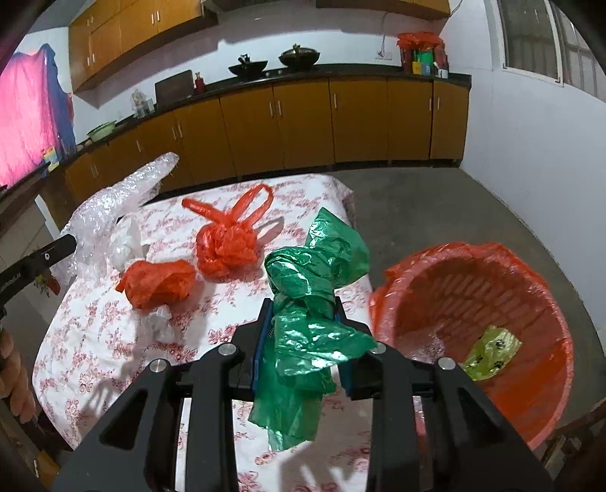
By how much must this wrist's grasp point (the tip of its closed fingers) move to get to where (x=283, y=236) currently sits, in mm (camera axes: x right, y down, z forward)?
(-29, -51, 206)

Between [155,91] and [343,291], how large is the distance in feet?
8.051

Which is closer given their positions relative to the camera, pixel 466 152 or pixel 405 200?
pixel 405 200

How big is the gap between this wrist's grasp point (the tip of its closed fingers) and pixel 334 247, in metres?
0.041

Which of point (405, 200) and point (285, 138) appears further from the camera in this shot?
point (285, 138)

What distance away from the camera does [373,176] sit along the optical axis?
1591 mm

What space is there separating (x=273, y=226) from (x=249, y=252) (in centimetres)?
10.0

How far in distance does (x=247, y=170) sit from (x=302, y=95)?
2.273 ft

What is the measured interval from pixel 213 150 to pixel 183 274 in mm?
1586

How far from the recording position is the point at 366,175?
1.614m

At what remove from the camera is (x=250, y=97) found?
1.318m

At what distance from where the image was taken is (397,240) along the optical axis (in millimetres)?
1060

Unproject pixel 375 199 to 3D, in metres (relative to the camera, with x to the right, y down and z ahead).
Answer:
(0.441, -0.286, 1.356)

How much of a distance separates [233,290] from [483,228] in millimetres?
1355

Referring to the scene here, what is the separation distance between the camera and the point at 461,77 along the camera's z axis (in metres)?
1.182

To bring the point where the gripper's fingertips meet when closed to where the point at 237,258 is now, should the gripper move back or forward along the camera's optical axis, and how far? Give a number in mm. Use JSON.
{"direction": "forward", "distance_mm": 139}

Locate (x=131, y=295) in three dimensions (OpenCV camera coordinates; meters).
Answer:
(-0.199, 0.057, 0.214)

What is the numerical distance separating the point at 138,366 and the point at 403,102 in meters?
1.875

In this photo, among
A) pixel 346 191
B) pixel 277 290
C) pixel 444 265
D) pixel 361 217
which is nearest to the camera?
pixel 277 290

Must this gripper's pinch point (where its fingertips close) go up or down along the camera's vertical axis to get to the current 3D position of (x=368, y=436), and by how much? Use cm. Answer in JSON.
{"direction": "down", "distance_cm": 10.9}

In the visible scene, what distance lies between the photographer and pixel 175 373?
6.6 cm

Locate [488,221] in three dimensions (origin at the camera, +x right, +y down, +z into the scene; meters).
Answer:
(1.127, -0.152, 1.078)

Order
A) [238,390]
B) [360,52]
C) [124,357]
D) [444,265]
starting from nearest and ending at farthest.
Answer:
1. [238,390]
2. [124,357]
3. [444,265]
4. [360,52]

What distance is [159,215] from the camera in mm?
453

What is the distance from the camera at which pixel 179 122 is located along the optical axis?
1369mm

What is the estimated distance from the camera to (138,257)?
0.324 m

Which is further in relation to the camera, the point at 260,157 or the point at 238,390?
the point at 260,157
